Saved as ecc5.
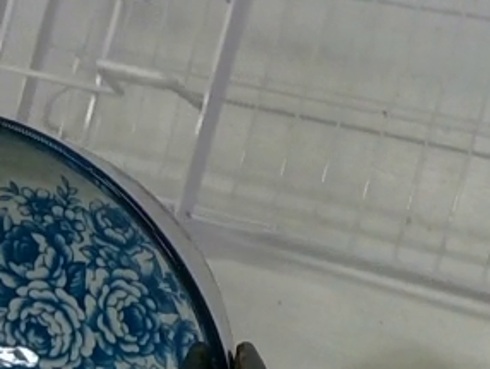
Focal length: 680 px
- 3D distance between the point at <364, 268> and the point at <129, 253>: 30.0 cm
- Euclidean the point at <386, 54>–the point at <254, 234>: 14.9 cm
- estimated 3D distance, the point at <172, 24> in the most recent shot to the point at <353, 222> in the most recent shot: 19.5 cm
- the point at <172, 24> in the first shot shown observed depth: 50.3 cm
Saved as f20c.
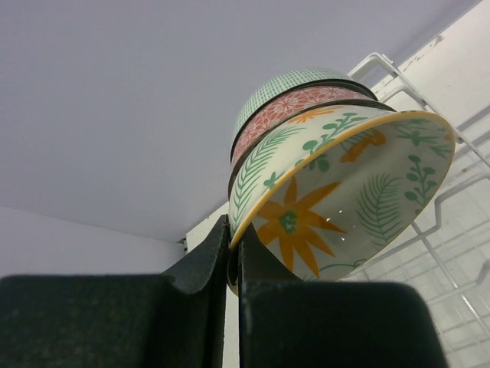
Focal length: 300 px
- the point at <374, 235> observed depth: 18.8 cm
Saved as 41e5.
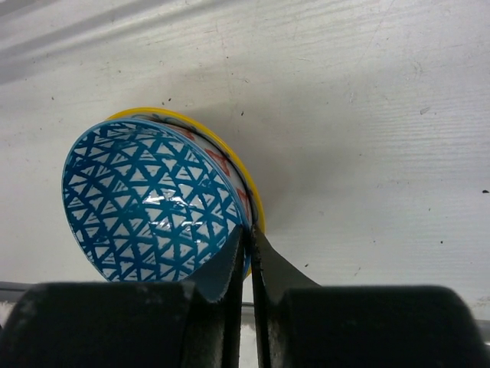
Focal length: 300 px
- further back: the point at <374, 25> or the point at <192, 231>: the point at <192, 231>
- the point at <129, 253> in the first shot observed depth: 16.8 cm
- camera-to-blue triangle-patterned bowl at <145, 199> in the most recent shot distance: 20.6 cm
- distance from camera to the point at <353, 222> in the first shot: 45.2 cm
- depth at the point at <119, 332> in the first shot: 17.4 cm
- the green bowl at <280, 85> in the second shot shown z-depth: 17.7 cm
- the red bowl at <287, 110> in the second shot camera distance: 15.1 cm
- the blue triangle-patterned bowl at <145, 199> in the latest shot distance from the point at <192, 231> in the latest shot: 3.9 cm
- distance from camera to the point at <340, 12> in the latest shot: 15.9 cm
